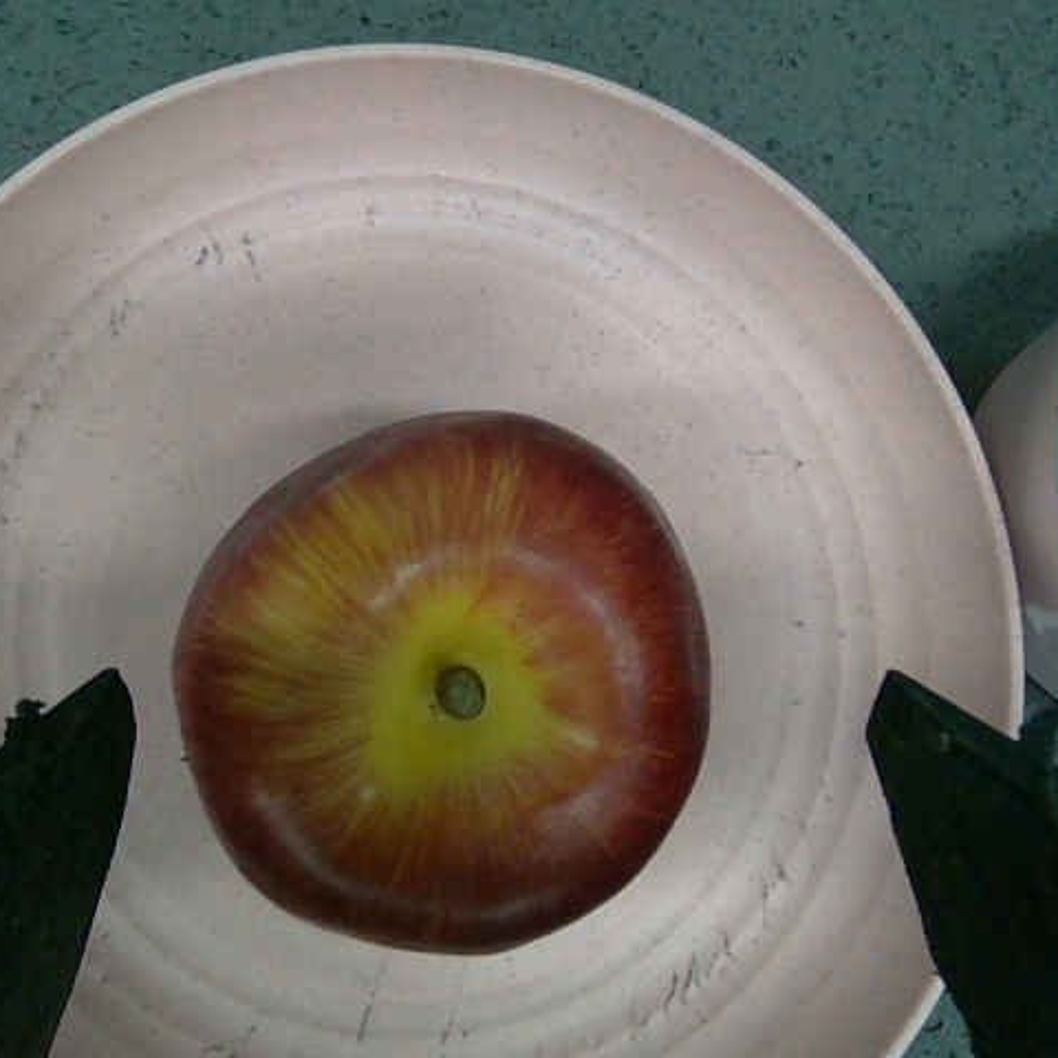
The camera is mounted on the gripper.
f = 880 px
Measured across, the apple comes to 7.0 centimeters.
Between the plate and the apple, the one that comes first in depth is the apple.
